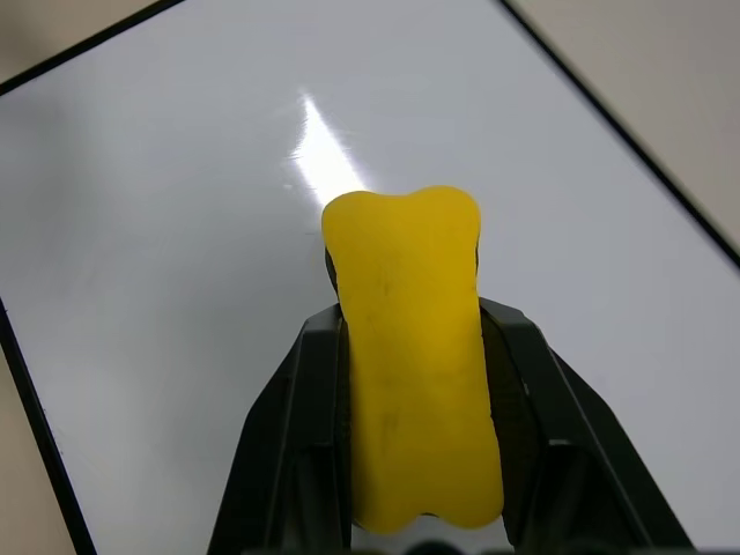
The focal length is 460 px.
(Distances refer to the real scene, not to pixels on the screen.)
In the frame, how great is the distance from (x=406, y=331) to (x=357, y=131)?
0.089m

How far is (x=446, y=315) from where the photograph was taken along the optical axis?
0.277 feet

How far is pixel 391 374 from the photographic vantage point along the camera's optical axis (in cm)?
8.0

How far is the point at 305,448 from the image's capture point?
0.200 feet

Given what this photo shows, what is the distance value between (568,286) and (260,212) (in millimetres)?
98

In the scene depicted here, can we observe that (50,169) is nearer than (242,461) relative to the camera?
No

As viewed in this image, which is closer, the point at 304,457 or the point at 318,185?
the point at 304,457

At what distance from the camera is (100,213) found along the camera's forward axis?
0.145 metres

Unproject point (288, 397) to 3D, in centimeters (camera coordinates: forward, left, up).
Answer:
(6.8, 1.1, -1.8)

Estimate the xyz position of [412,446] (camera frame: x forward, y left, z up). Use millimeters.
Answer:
(76, -8, -28)

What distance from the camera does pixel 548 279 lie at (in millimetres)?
139

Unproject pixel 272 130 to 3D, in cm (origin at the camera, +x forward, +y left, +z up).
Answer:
(15.0, 3.0, 4.9)

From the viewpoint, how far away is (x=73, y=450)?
0.127 m

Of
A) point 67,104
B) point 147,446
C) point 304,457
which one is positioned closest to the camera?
point 304,457

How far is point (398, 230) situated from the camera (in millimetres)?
91

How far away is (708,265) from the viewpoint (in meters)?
0.143

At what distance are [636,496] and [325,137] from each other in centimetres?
12.7

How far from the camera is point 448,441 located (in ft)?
0.251

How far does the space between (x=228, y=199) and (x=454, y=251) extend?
8.4cm

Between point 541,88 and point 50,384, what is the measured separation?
7.20 inches

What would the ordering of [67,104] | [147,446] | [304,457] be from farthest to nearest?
[67,104], [147,446], [304,457]

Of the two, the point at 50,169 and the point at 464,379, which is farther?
the point at 50,169

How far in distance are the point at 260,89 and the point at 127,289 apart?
0.079m
